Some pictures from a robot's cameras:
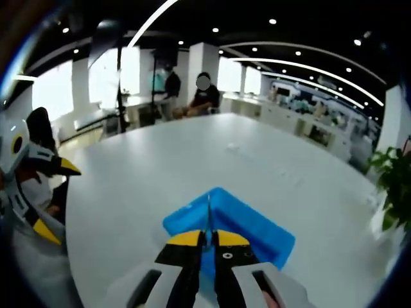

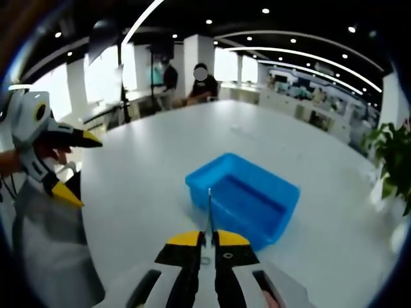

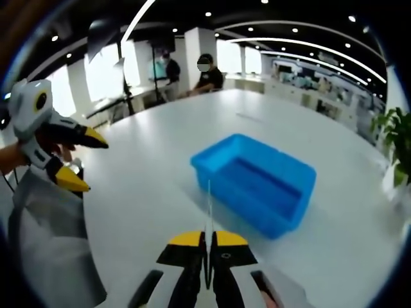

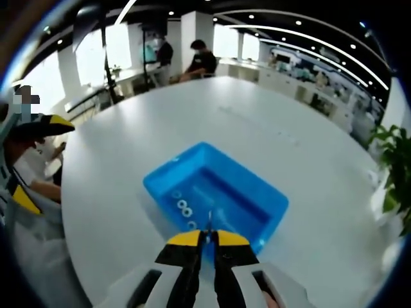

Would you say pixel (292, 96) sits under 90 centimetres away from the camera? no
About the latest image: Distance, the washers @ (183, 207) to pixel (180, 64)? 405.7 centimetres
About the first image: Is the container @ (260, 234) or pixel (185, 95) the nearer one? the container @ (260, 234)
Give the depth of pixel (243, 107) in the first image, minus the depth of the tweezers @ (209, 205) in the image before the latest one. 275.8 centimetres
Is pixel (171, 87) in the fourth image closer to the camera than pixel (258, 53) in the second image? yes
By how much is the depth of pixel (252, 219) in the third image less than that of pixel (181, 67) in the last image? 293.4 centimetres
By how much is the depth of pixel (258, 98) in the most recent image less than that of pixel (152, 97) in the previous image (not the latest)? 161.5 centimetres
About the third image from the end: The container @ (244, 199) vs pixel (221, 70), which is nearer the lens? the container @ (244, 199)
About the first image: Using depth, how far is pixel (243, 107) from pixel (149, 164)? 307.2 centimetres
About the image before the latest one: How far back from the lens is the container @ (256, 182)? 22.4 centimetres
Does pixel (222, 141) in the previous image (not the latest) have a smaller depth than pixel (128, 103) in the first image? yes
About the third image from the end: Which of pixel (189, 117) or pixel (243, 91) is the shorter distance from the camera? pixel (189, 117)
